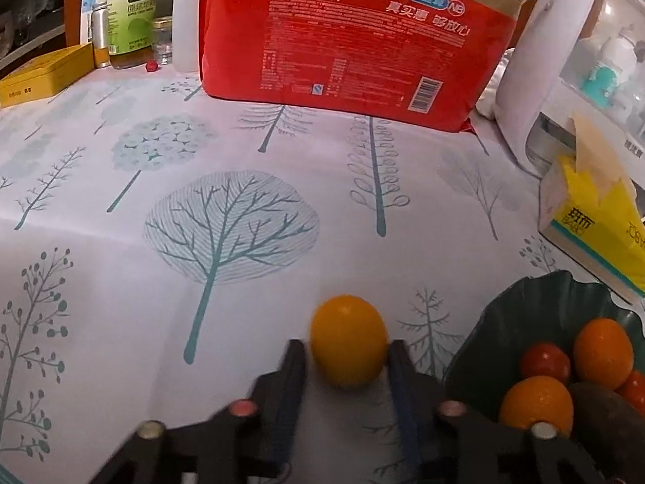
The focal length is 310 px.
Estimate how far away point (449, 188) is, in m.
0.233
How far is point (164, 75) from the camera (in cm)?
27.7
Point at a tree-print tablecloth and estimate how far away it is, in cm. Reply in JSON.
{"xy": [222, 221], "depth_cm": 16.4}
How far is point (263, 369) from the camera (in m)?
0.122
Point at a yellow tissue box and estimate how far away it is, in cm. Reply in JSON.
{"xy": [596, 227], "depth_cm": 19.2}
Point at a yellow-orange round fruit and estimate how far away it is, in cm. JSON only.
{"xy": [349, 340], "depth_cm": 11.1}
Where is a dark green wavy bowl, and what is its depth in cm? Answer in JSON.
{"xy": [477, 340], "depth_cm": 12.0}
